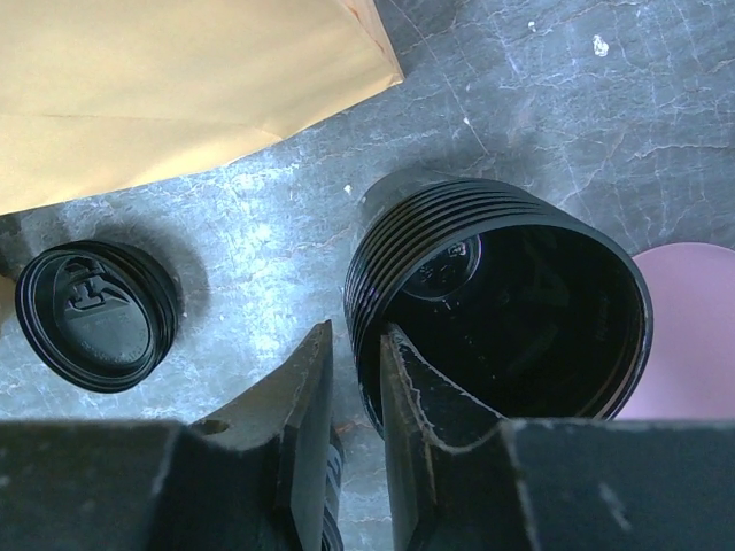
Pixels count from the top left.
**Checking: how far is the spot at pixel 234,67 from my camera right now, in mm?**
Roughly 100 mm from the viewpoint.

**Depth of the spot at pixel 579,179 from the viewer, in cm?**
I'd say 26.2 cm.

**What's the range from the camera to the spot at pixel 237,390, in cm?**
It's roughly 32.8 cm from the lens.

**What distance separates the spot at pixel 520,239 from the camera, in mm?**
I'd say 204 mm.

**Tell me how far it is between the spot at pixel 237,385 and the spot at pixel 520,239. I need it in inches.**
Around 8.3 in, point to point.

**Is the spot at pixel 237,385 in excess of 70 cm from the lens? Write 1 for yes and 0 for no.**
0

